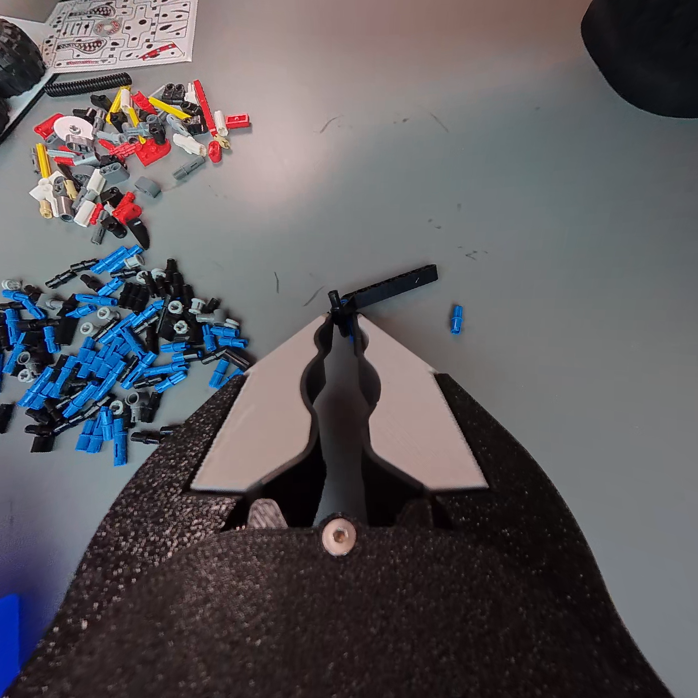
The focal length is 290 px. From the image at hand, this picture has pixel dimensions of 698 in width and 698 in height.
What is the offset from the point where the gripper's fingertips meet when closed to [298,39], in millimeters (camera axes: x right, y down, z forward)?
(-40, -232, 80)

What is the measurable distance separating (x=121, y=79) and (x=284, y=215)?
0.179 metres

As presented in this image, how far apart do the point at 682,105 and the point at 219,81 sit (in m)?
0.312

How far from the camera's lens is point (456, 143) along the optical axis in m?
0.193

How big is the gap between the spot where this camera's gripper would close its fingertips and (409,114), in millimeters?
162

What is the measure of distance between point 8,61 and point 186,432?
0.340 meters

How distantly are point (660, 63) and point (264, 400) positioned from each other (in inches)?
11.65

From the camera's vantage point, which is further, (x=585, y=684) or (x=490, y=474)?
(x=490, y=474)

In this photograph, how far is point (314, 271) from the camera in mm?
176

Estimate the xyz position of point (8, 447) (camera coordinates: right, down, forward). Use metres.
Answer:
(-0.184, 0.053, 0.158)

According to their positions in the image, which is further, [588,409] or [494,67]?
[494,67]

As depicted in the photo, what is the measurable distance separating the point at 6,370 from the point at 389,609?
0.775 ft

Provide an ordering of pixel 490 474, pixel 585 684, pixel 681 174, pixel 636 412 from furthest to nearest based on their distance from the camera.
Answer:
pixel 681 174
pixel 636 412
pixel 490 474
pixel 585 684

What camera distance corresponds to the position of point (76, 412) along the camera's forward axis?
0.159m

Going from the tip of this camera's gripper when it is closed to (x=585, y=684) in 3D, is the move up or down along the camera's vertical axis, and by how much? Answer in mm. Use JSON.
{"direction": "down", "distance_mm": 57}

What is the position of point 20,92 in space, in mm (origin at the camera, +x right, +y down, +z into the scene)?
(-257, -201, 230)

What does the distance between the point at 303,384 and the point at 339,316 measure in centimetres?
6.0

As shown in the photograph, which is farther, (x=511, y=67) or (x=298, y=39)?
(x=298, y=39)

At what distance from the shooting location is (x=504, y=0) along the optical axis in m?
0.227

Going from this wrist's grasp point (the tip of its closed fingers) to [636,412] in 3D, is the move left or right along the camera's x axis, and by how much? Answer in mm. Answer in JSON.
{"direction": "right", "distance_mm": 138}

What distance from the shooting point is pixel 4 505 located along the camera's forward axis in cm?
15.0

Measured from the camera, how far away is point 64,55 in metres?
0.242

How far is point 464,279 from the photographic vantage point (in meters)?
0.167

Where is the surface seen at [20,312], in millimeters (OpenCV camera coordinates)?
(-204, -23, 182)

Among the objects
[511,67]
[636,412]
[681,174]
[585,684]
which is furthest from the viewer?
[511,67]

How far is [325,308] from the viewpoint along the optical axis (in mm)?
168

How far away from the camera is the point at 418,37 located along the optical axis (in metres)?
0.223
